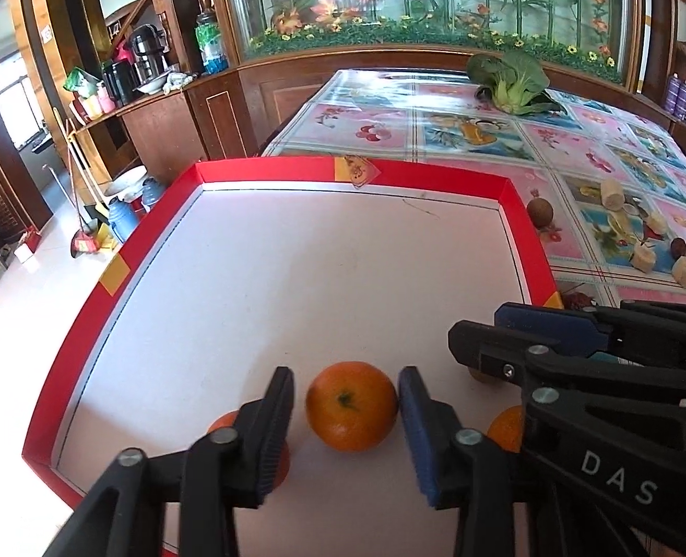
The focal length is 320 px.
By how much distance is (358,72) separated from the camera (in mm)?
557

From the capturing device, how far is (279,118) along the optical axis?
4.270 feet

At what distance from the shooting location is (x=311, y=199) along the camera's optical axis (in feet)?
0.78

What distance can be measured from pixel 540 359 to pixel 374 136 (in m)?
0.32

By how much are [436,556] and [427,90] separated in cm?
57.5

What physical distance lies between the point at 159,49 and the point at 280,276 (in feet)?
5.71

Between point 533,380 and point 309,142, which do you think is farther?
point 309,142

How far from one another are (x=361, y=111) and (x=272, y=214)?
10.04 inches

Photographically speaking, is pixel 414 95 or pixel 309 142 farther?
pixel 414 95

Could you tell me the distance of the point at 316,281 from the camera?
0.18 metres

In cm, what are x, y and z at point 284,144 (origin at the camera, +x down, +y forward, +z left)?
(-14.4, 31.9, 6.2)

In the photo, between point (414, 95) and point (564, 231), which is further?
point (414, 95)

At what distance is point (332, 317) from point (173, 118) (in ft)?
4.69

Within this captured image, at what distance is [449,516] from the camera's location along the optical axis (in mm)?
96

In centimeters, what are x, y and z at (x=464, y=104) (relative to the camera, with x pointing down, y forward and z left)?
(-26.4, 40.8, -18.2)

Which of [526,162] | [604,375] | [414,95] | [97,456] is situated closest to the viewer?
[604,375]

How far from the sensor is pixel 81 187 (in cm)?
149.1

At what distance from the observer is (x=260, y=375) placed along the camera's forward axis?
0.15 meters

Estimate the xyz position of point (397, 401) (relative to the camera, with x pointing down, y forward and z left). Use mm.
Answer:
(46, 113, -21)

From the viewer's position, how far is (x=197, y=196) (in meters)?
0.25

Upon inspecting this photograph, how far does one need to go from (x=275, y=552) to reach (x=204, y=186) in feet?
0.89

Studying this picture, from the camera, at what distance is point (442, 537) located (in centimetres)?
9.1

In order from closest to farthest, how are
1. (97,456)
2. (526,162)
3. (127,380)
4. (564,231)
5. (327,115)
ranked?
(97,456) → (127,380) → (564,231) → (526,162) → (327,115)
